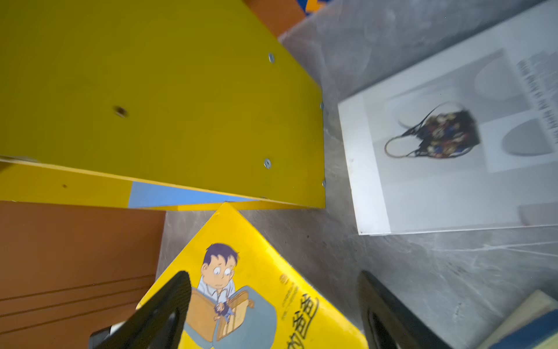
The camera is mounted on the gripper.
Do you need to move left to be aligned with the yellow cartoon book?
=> yep
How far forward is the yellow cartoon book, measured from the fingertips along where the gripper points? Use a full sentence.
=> Moving straight along its axis, the tool tip reaches the level of the yellow cartoon book after 5.2 centimeters.
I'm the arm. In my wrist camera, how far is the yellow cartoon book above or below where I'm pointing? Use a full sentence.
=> For the arm to point straight at the yellow cartoon book, its up/down shift in the gripper's own frame is 11.0 centimeters down.
